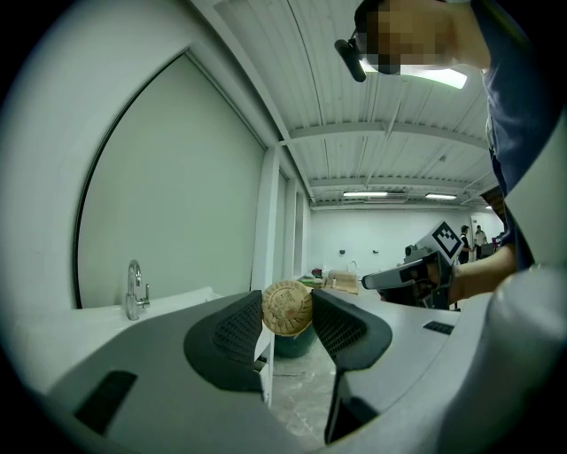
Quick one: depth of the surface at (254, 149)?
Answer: 1.56 meters
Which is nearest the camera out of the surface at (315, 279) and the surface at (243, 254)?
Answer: the surface at (243, 254)
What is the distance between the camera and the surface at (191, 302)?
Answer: 0.61 meters
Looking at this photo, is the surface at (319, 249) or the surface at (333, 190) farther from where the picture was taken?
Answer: the surface at (319, 249)
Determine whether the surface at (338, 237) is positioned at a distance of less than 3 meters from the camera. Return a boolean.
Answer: false
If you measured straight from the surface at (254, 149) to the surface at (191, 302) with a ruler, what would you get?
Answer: 1.72 meters
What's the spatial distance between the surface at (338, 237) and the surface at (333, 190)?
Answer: 1.64 meters
